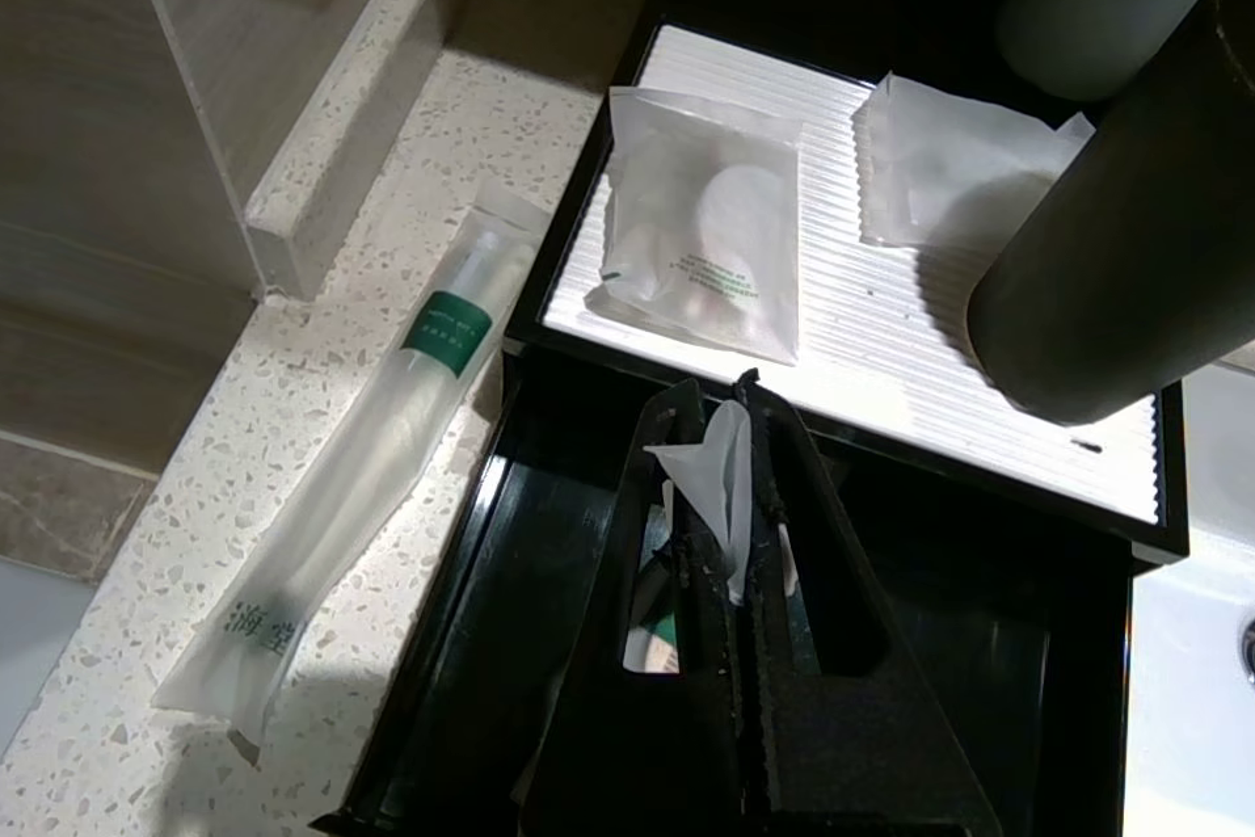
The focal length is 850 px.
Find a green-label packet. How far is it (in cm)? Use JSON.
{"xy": [362, 475], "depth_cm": 27.3}
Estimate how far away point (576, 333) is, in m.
0.254
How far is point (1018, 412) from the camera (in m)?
0.269
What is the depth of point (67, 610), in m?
0.470
